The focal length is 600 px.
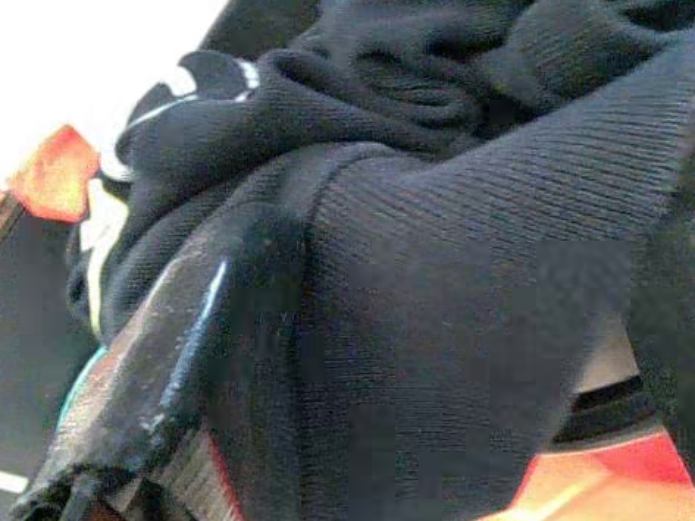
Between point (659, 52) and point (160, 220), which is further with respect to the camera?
point (160, 220)

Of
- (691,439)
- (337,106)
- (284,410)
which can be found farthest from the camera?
(337,106)

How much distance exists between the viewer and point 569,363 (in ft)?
0.29

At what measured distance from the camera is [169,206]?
0.418 feet

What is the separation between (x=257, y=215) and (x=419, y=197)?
0.082 feet

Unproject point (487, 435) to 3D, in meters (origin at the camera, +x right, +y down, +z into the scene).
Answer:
(0.024, 0.030, 0.101)

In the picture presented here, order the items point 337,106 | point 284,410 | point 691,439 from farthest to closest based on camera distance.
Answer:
point 337,106
point 284,410
point 691,439

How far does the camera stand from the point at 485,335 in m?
0.09

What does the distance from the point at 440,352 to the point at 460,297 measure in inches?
0.43

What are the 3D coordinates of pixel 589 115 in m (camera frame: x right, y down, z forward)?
(0.033, -0.020, 0.078)

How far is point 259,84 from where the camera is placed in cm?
12.4

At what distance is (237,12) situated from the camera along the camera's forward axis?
0.32m

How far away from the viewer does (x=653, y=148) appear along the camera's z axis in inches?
2.87

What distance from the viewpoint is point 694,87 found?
0.07 metres

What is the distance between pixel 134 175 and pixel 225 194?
0.03 metres

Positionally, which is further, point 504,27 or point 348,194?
point 504,27

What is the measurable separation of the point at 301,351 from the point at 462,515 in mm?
44

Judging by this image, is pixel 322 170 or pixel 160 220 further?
pixel 160 220

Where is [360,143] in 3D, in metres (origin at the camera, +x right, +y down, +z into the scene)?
(0.003, -0.023, 0.114)

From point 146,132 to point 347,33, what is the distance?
0.161ft

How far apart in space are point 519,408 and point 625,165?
0.143 feet

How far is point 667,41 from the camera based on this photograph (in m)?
0.09

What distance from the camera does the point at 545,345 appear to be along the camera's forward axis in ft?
0.29
